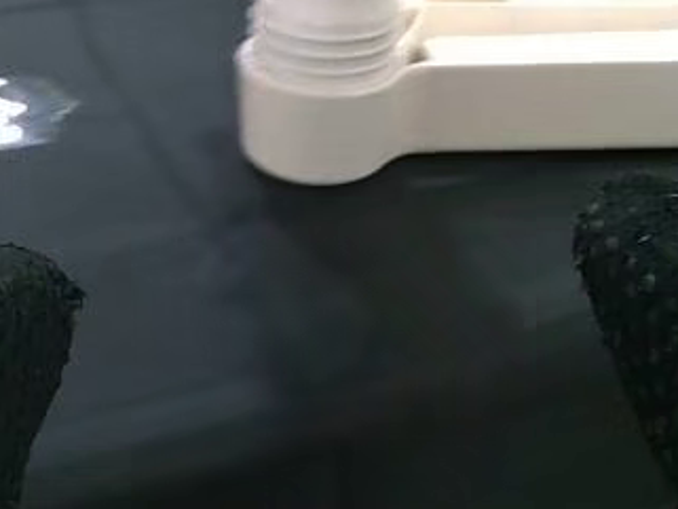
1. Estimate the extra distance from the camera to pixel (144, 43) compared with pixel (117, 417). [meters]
0.159 m.
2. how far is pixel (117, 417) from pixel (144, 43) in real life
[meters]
0.207 m.
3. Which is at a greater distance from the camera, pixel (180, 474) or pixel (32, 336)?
Pixel (180, 474).
